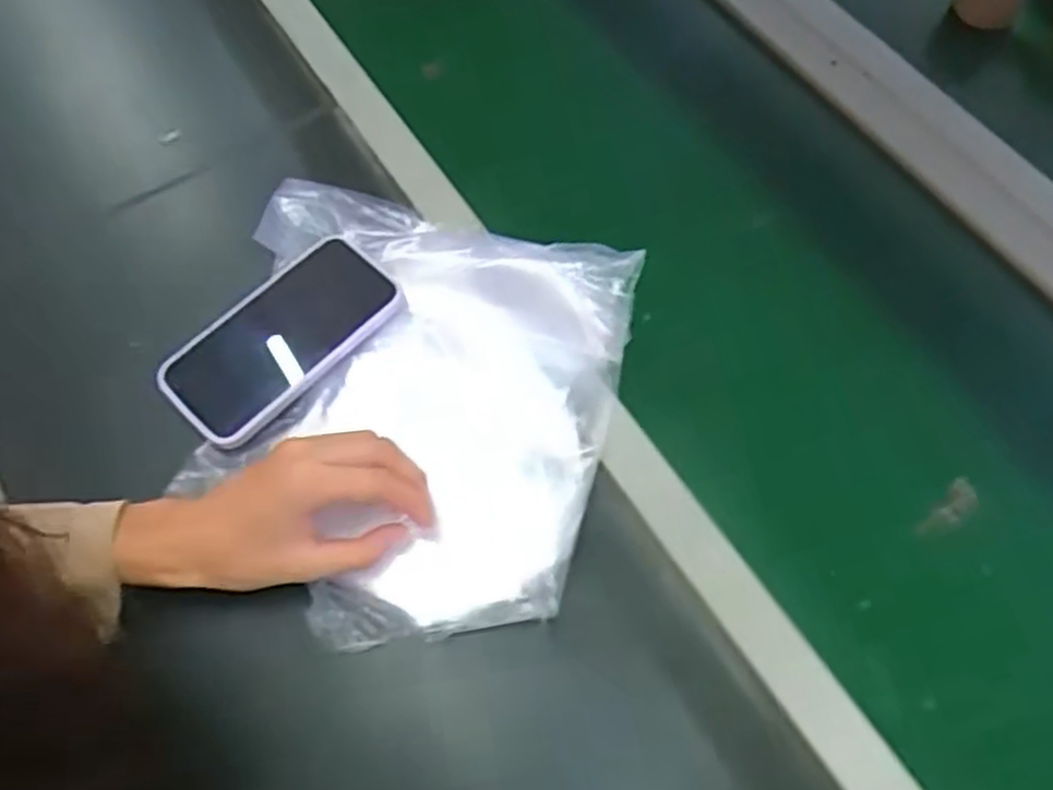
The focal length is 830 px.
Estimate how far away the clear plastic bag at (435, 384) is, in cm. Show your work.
Endpoints: (448, 226), (339, 650)
Real size: about 26.5 cm
Apparent size = sqrt((448 - 339)^2 + (650 - 226)^2) = 438 px
Depth = focal length * real size / apparent size = 830 * 26.5 / 438 = 50.2 cm
